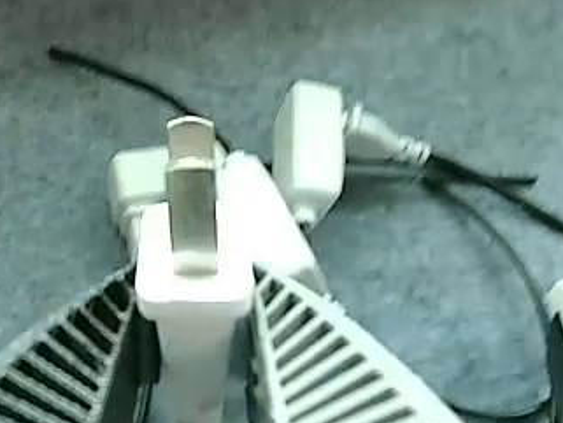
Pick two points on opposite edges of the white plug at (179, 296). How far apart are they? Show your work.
Physical size ≈ 1.6 cm
Opposite edges: (137, 296), (251, 296)
Apparent size = 251 - 137 = 114 px
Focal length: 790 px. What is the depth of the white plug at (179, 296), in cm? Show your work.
Depth = focal length × physical size / apparent size = 790 × 1.6 / 114 = 11.1 cm
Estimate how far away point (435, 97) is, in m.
0.37
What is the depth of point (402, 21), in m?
0.40
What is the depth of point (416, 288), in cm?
31.0
